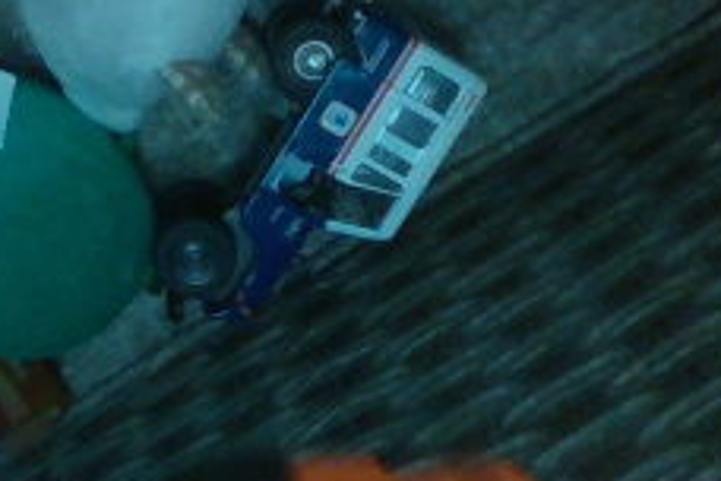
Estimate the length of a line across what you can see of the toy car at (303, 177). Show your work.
Real span ≈ 10.8 cm
Endpoints: (218, 317), (396, 25)
Span in pixels = √((396 − 218)² + (317 − 25)²) = 342 px
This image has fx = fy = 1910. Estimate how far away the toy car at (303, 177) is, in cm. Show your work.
Depth = focal length × real span / span in pixels = 1910 × 10.8 / 342 = 60.3 cm
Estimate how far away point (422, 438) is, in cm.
51.9
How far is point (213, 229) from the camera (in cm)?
59.3
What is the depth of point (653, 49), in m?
0.629
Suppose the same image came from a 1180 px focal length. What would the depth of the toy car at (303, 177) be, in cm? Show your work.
Depth = focal length × real span / span in pixels = 1180 × 10.8 / 342 = 37.3 cm
